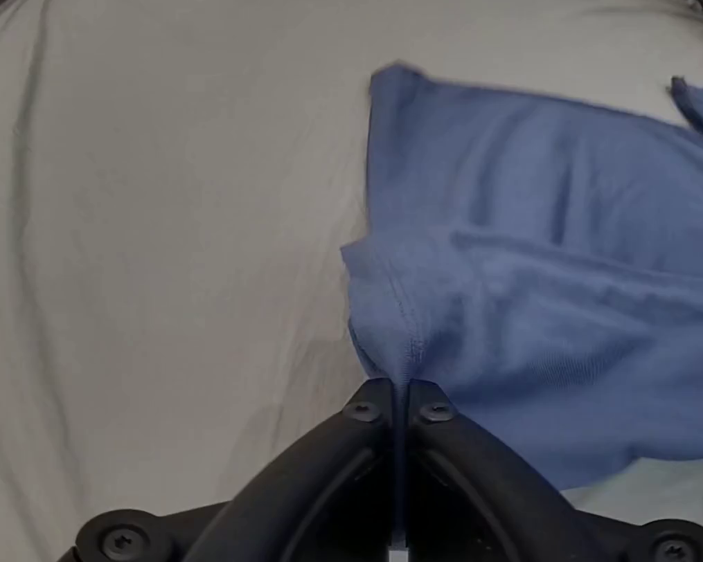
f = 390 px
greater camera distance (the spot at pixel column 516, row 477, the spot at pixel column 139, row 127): The spot at pixel column 139, row 127
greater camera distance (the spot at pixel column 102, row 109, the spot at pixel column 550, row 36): The spot at pixel column 550, row 36
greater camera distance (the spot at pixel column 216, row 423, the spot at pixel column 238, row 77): The spot at pixel column 238, row 77
